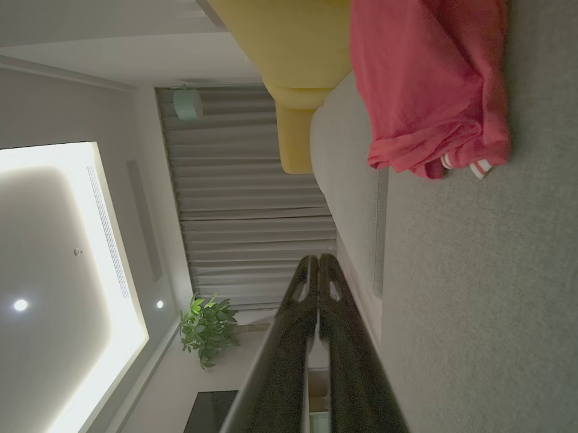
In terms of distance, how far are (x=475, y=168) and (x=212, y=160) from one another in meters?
3.786

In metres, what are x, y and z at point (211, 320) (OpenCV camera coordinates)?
(-0.884, 1.200, 3.407)

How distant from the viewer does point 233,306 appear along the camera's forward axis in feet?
14.068

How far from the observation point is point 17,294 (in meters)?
2.139

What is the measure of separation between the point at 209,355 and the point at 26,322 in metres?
1.761

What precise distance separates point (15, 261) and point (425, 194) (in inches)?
109.92

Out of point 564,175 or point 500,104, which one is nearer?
point 564,175

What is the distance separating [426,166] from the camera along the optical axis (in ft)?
0.681

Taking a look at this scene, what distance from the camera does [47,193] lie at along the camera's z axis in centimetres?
244.5

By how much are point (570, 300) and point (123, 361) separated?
3.747 meters

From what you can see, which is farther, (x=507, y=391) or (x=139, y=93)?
(x=139, y=93)

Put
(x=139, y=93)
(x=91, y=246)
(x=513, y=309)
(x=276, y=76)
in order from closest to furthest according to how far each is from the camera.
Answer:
(x=513, y=309), (x=276, y=76), (x=91, y=246), (x=139, y=93)

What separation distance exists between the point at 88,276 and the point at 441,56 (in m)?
3.347

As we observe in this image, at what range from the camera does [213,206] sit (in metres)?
3.906

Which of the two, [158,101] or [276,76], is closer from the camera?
[276,76]

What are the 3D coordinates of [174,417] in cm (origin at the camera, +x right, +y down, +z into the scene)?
(-105.8, 186.1, 267.1)

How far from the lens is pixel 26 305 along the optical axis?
2.198m

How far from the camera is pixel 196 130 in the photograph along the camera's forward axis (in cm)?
367.3

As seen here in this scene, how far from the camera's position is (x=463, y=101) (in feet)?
0.515

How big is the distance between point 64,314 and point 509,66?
321.9 centimetres

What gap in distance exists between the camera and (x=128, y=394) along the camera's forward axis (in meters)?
2.978

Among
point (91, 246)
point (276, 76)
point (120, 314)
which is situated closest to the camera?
point (276, 76)

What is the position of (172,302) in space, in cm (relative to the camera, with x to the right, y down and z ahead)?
(-162.6, 121.5, 422.4)
